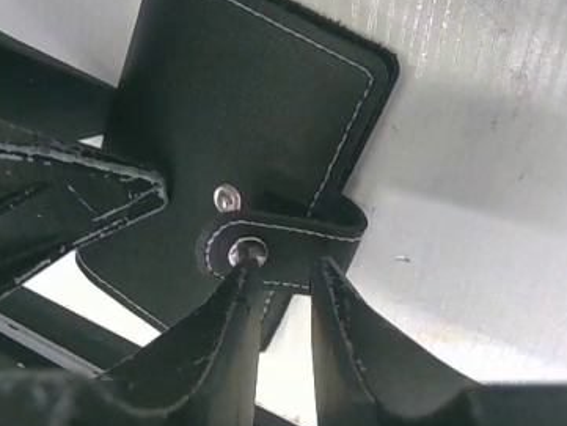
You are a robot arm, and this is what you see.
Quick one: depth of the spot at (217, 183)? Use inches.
7.2 in
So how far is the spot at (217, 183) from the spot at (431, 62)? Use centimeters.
6.9 cm
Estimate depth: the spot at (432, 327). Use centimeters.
17.4 cm
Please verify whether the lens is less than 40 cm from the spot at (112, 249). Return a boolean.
true
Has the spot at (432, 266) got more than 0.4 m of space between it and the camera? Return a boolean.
false
